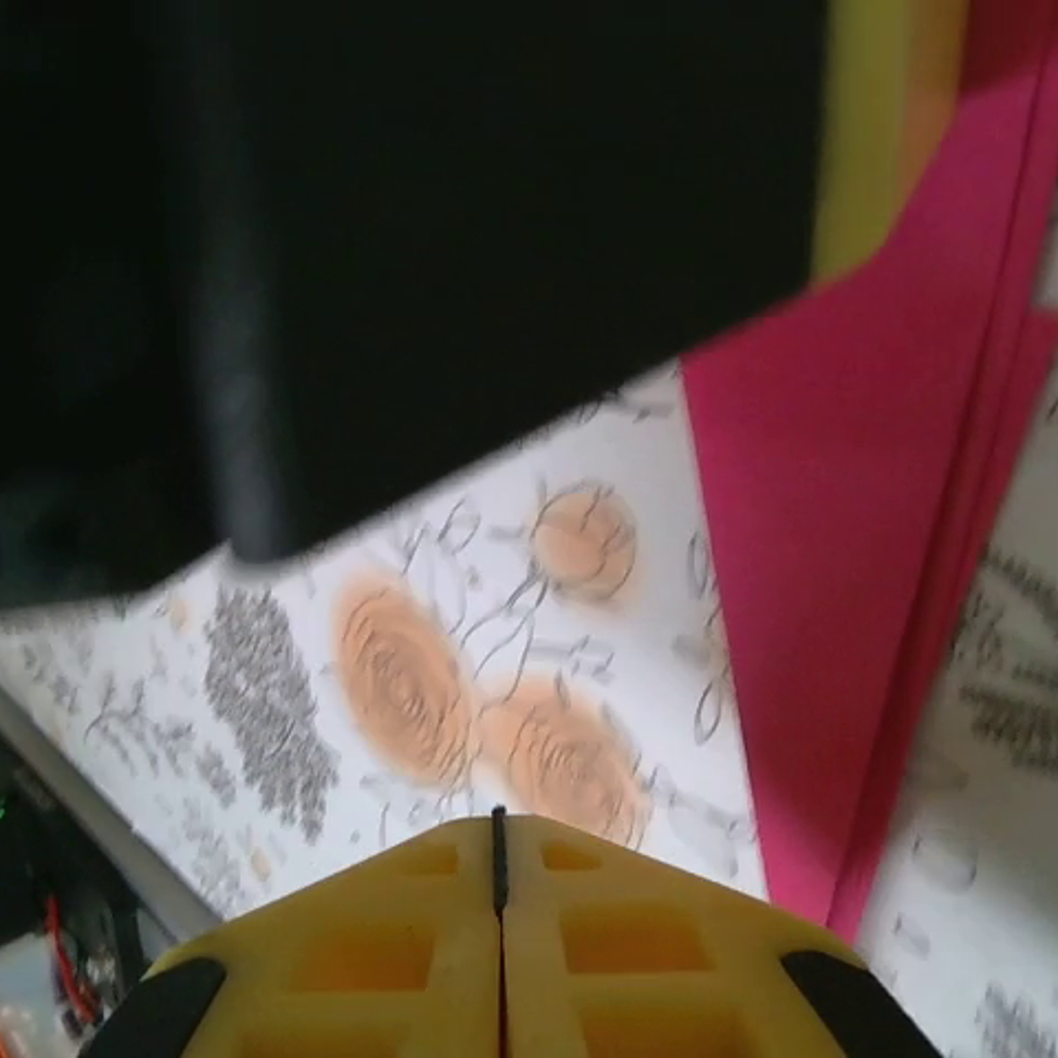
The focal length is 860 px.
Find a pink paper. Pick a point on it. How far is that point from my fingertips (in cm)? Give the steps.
Where the fingertips would meet: at (500, 856), depth ≈ 9.3 cm
Pink paper: at (827, 408), depth ≈ 9.2 cm
Forward = object depth − fingertip depth = 9.2 − 9.3 = -0.1 cm
Right of the fingertips ≈ 3.5 cm
Down from the fingertips ≈ -4.8 cm
Total distance = √(forward² + right² + down²) = √((-0.1)² + 3.5² + (-4.8)²) = 5.9 cm
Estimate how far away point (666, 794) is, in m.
0.12
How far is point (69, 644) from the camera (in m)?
0.32
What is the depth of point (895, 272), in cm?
8.3
